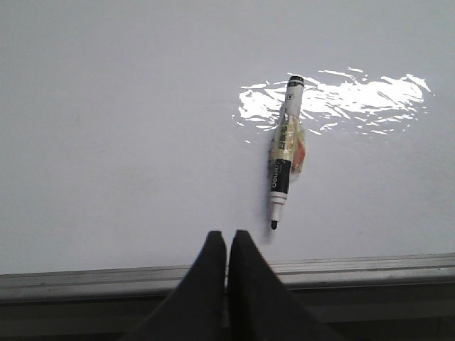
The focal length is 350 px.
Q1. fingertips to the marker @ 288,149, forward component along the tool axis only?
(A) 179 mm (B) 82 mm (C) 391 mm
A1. (A)

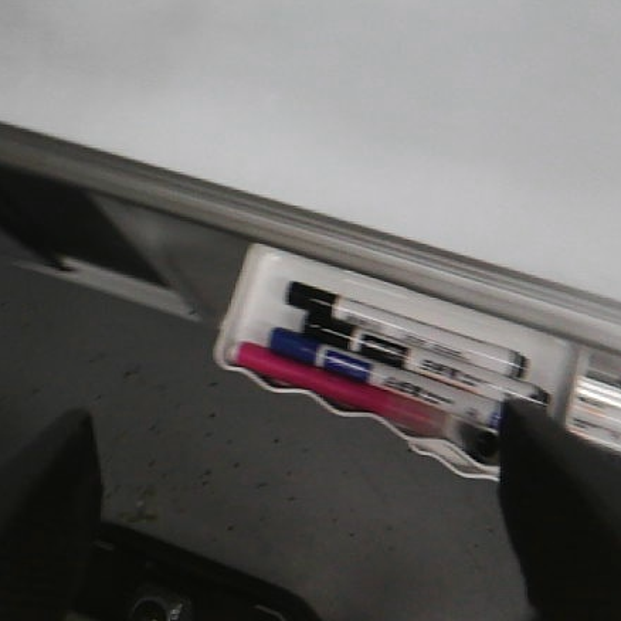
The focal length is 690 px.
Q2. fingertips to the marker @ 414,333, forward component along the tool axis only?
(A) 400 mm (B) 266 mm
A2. (B)

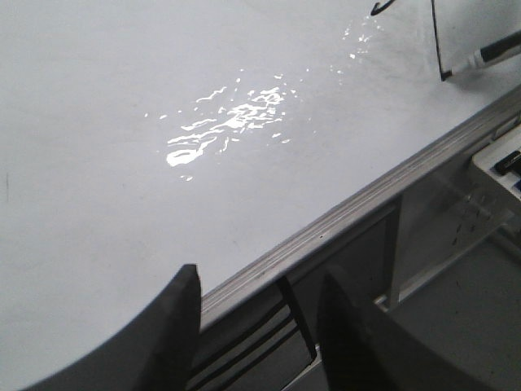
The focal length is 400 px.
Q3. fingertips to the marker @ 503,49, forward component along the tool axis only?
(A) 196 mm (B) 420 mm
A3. (A)

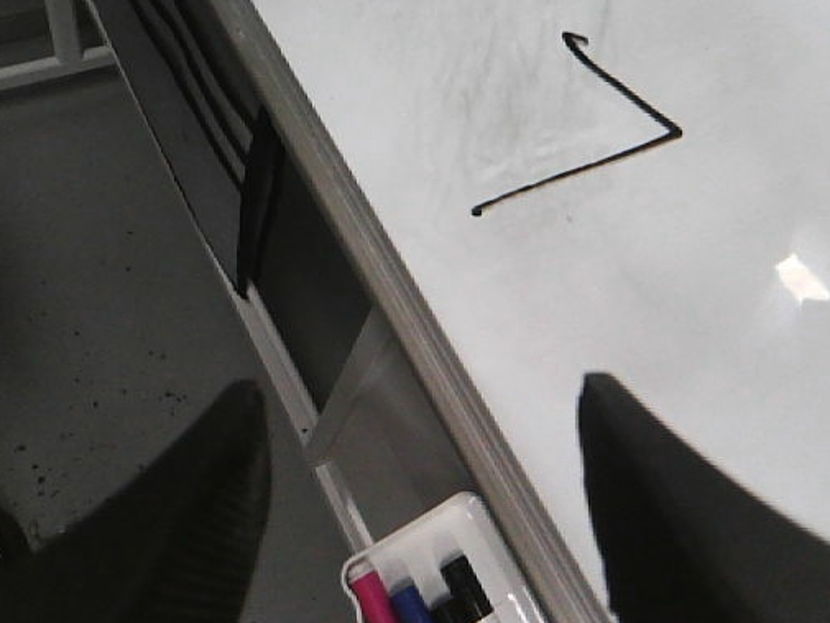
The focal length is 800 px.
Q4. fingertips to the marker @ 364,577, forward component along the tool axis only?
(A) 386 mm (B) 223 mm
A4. (B)

